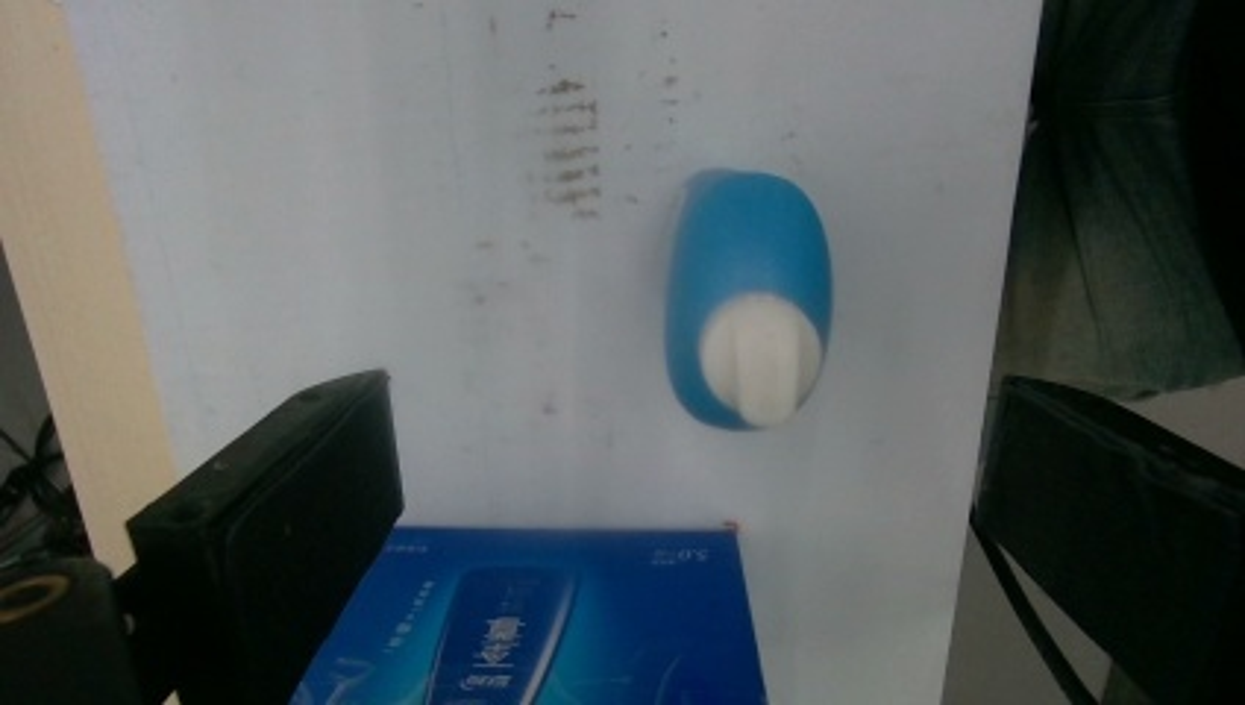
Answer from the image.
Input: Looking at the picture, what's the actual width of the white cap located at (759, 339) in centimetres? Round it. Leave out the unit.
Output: 3
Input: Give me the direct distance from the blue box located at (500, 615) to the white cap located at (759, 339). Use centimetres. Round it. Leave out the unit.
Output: 23
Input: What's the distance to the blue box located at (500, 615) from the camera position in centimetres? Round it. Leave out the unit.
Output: 33
